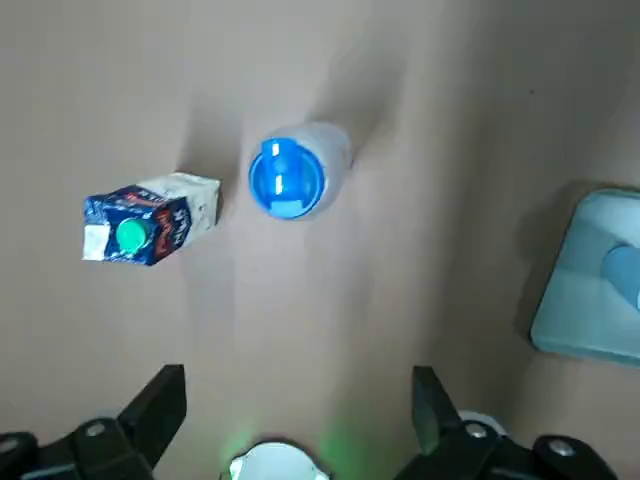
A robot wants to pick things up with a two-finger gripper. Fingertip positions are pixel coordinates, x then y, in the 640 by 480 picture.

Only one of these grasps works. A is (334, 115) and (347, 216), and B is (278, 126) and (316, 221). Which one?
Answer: B

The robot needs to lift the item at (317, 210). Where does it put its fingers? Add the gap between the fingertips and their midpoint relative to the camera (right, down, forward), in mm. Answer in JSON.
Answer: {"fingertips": [[244, 175], [344, 174]], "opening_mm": 90, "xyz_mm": [-25, -62, 341]}

